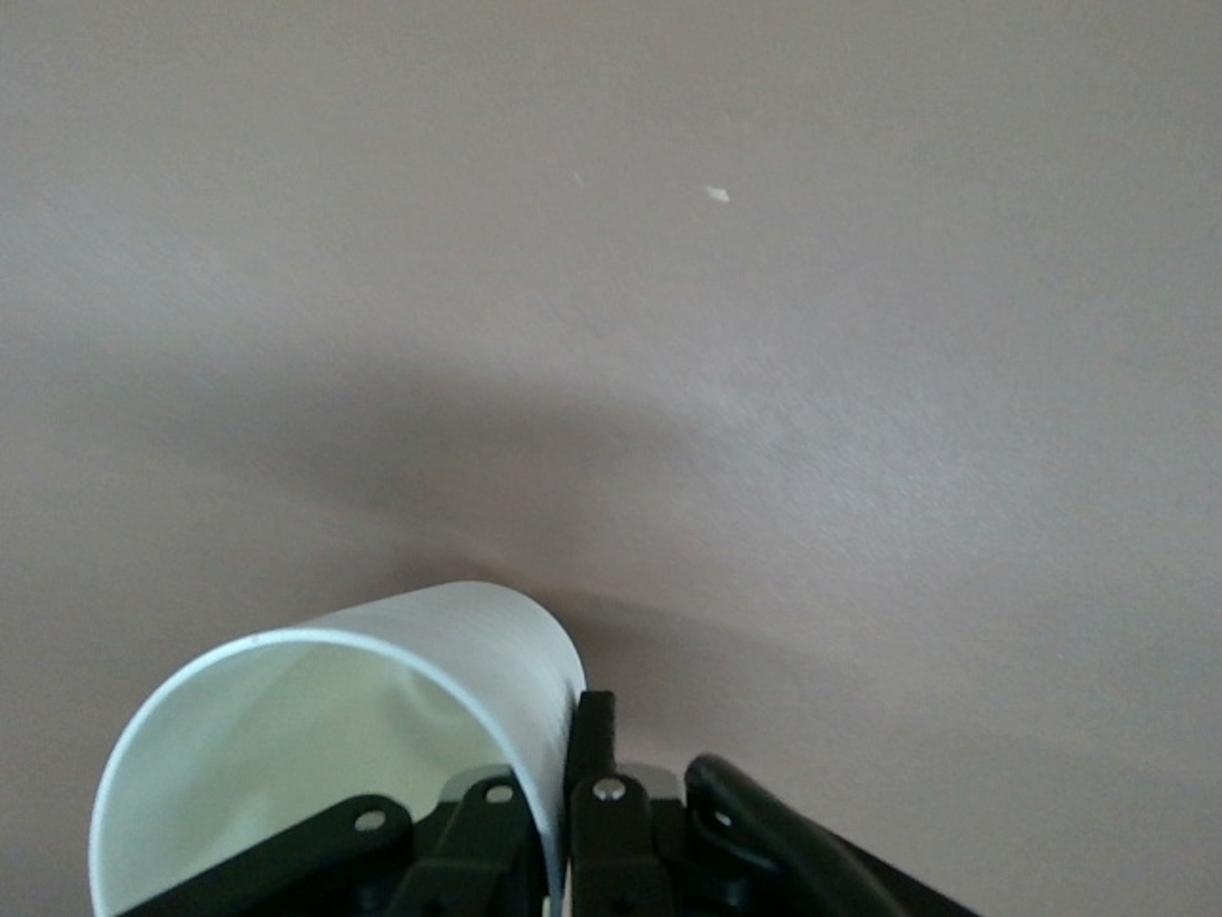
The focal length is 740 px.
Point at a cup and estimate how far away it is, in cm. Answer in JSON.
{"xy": [392, 696], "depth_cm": 18.9}
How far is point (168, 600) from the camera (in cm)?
21.4
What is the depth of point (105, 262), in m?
0.212
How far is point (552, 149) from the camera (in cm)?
20.8
